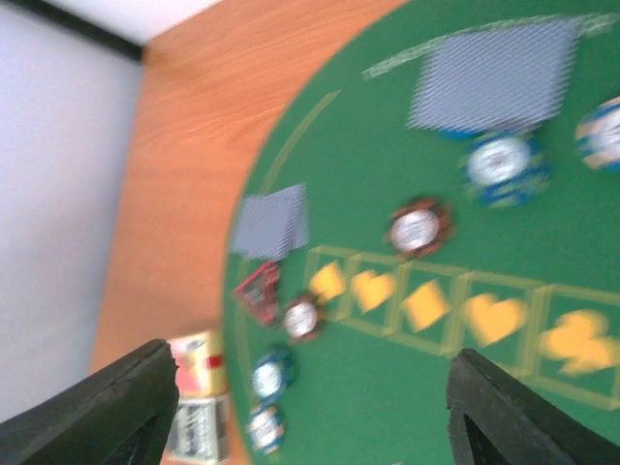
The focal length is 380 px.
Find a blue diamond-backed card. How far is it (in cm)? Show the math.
Pixel: (500, 77)
Endpoints: (419, 80), (569, 73)
Size in pixels = √((569 − 419)² + (80 − 73)²) = 150 px
True size ≈ 10.1 cm
Depth = focal length × true size ÷ size in pixels = 380 × 10.1 ÷ 150 = 25.6 cm
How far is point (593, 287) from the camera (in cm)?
20.8
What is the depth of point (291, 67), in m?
0.411
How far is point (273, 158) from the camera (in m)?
0.409
